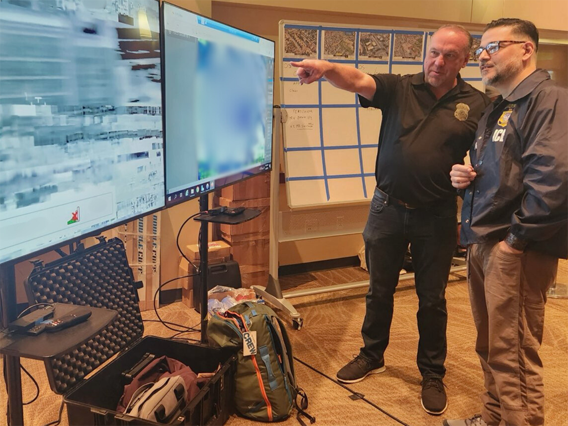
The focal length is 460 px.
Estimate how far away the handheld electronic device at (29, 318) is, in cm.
109.1
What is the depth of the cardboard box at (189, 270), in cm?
306.1
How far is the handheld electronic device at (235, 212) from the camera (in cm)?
203.5
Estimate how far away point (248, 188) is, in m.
3.078
